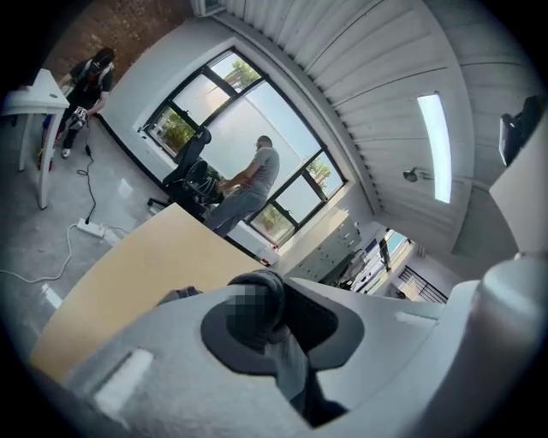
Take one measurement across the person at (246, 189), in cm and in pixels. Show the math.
Physical size ~ 40.2 cm
Opposite edges: (233, 178), (263, 203)
Apparent size = sqrt((263 - 233)**2 + (203 - 178)**2) = 39 px
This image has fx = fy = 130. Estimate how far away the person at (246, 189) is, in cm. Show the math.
Distance from the camera = focal length * physical size / apparent size = 130 * 40.2 / 39 = 134.0 cm
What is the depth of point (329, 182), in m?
2.562
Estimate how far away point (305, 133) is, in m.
2.103
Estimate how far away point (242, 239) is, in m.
2.177
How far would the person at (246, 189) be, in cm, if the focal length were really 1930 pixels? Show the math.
Distance from the camera = focal length * physical size / apparent size = 1930 * 40.2 / 39 = 1989.4 cm
